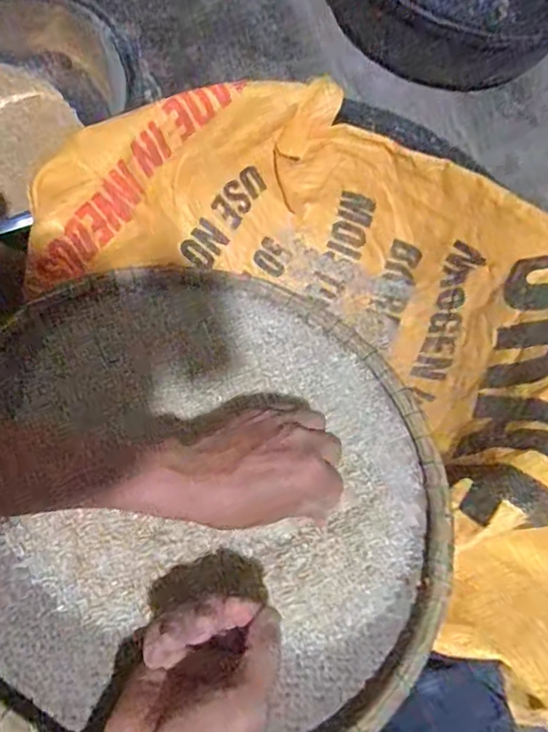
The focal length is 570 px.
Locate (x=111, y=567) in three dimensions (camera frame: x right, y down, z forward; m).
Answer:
(-0.118, 0.145, 0.405)

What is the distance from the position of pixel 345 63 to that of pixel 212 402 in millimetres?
656

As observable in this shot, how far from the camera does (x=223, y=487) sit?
358mm

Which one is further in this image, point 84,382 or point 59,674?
point 84,382

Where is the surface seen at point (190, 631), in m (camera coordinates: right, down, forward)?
(-0.050, 0.156, 0.336)

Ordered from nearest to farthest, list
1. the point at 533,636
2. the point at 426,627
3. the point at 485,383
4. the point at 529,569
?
1. the point at 426,627
2. the point at 533,636
3. the point at 529,569
4. the point at 485,383

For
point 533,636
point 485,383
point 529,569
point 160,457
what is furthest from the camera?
point 485,383

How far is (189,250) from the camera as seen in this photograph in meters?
0.64

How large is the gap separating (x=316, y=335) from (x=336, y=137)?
245 millimetres

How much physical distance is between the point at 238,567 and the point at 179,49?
30.67 inches

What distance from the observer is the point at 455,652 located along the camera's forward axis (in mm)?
433

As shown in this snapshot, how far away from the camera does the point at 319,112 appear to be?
0.61 m

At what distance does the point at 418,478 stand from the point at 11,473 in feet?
1.03

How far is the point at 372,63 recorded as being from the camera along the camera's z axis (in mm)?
889

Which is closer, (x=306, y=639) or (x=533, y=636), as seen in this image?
(x=306, y=639)

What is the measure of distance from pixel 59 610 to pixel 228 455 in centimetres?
16.5

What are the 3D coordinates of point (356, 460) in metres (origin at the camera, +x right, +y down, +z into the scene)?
(0.064, 0.075, 0.471)

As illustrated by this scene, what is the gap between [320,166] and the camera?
0.66 meters

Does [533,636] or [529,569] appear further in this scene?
[529,569]

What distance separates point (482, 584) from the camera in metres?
0.47

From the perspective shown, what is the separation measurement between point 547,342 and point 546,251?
8.7 centimetres

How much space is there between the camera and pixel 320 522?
44.2 centimetres

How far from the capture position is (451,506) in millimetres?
463
